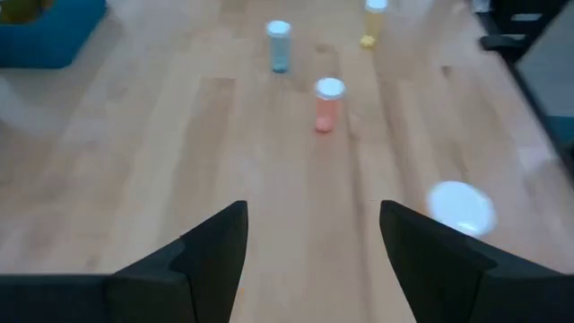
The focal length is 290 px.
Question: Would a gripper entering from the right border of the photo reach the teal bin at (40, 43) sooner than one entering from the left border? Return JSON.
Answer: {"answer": "no"}

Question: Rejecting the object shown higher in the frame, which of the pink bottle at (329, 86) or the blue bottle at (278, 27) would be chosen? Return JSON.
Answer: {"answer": "the pink bottle"}

